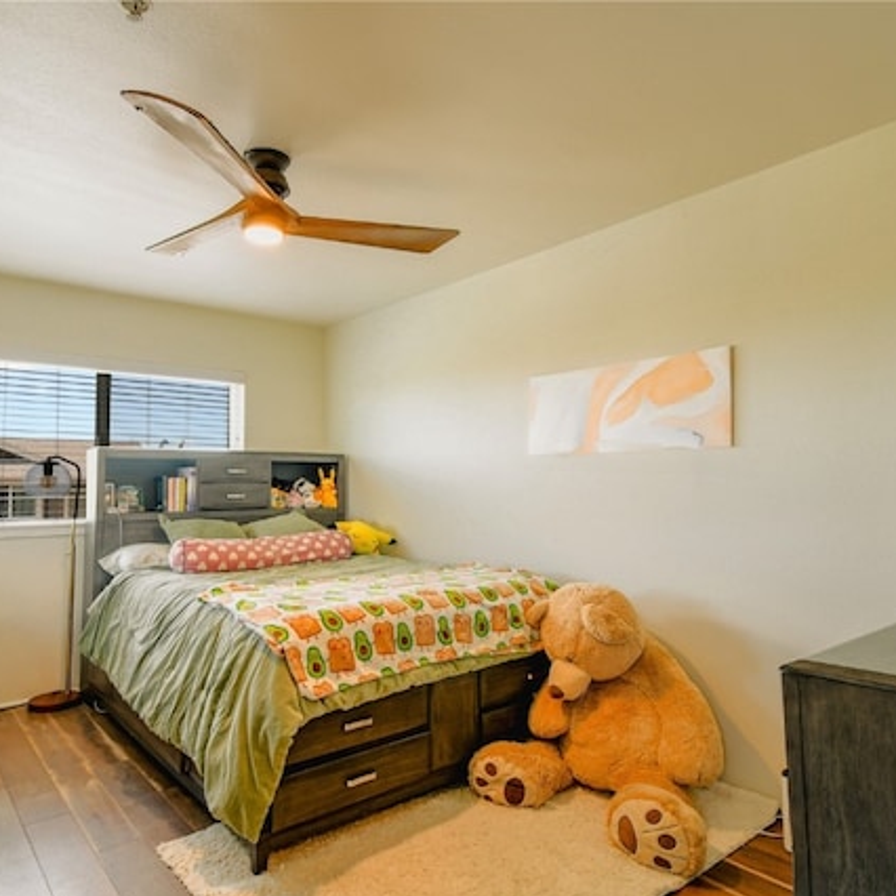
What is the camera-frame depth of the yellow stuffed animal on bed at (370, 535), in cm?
421.9
